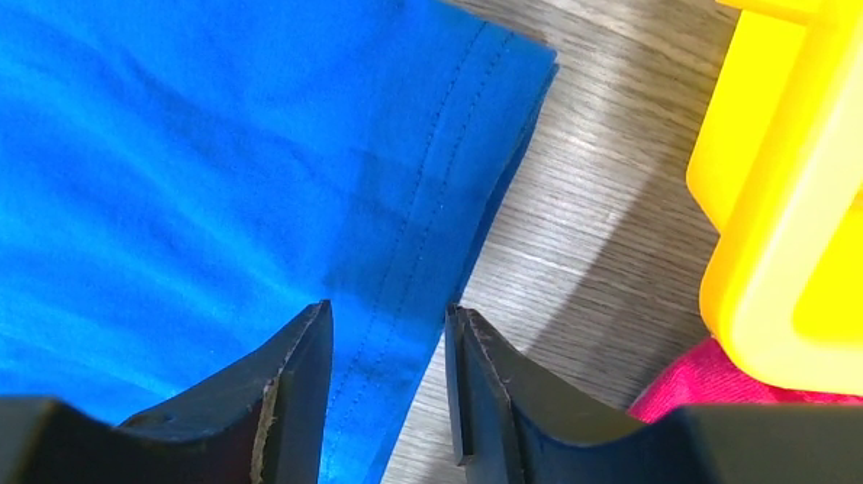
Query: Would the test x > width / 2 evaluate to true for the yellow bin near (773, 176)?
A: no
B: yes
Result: B
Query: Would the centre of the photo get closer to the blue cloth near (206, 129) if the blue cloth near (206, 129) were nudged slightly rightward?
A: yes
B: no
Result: A
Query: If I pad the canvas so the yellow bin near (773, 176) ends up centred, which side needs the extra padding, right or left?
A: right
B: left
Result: A
